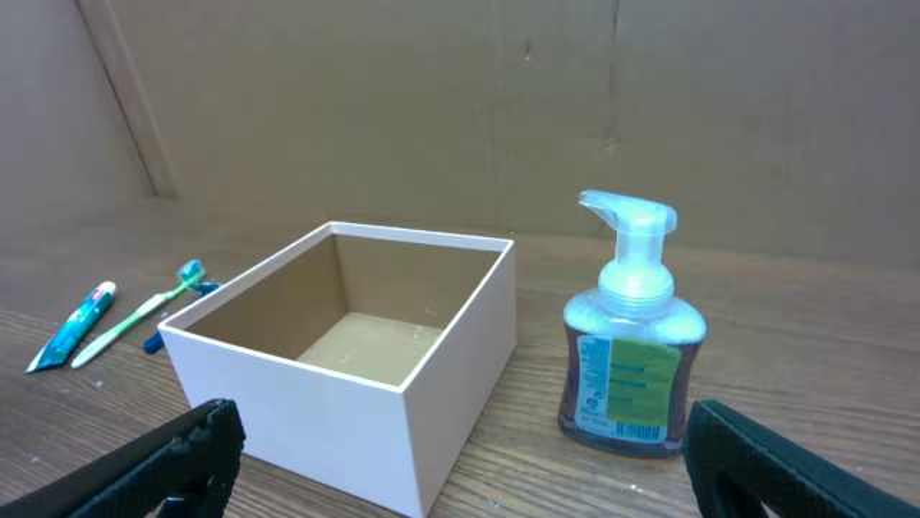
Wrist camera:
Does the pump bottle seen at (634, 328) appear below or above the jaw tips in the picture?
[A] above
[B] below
A
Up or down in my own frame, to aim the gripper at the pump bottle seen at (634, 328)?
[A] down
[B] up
A
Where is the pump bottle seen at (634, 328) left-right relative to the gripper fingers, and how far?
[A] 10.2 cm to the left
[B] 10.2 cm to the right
B
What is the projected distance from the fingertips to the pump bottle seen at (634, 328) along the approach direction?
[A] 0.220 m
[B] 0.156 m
B
